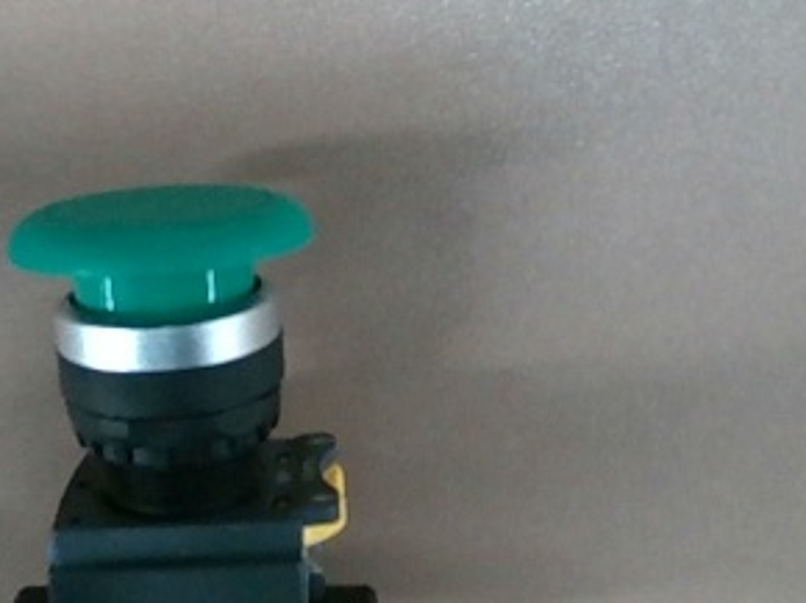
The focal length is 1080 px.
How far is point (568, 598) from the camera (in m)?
0.173
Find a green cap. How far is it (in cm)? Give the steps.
Location: (151, 254)
Endpoints: (18, 264), (304, 245)
Size in the image = sqrt((304 - 18)**2 + (264 - 245)**2) = 287 px
Physical size ~ 3.7 cm
Depth = focal length * physical size / size in the image = 1080 * 3.7 / 287 = 13.9 cm
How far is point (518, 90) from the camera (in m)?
0.160
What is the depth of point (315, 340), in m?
0.170
